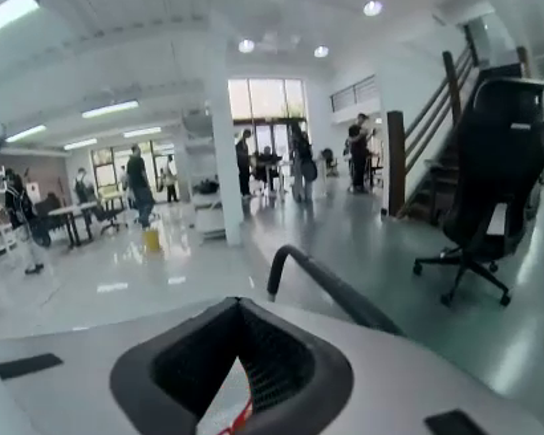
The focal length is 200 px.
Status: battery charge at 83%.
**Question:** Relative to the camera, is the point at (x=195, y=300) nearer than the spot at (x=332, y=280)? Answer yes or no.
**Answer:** no

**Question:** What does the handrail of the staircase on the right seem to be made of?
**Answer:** The handrail seems to be made of dark brown wood.

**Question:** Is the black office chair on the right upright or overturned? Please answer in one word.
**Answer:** Upright

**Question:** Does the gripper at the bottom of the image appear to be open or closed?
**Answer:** It appears closed at the tip.

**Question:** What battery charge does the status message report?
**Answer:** The status message reports a battery charge of 83%.

